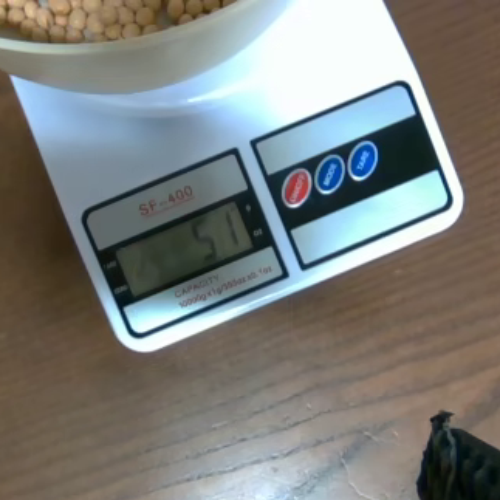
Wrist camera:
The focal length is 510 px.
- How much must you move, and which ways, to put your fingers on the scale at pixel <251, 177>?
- 2.4 cm to the right, 2.1 cm up, 12.5 cm forward
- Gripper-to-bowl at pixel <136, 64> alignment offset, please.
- 1.4 cm to the left, 6.5 cm up
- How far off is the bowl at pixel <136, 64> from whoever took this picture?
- 13.1 cm
